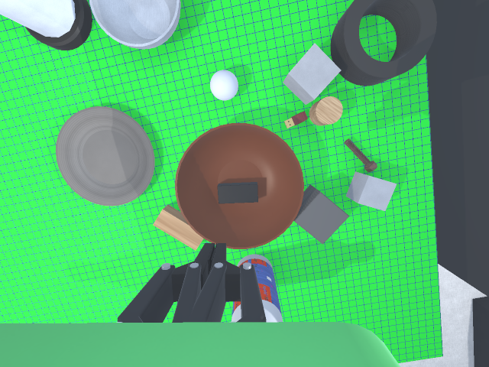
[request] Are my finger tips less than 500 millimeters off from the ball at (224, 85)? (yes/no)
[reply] yes
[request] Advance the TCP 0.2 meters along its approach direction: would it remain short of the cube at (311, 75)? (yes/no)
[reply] no
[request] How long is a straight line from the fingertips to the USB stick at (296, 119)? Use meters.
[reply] 0.254 meters
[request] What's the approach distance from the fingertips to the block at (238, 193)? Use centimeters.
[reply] 19.5 centimeters
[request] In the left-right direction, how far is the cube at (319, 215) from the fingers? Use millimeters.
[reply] 124 millimeters right
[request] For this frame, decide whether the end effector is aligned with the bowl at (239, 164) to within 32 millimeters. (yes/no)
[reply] no
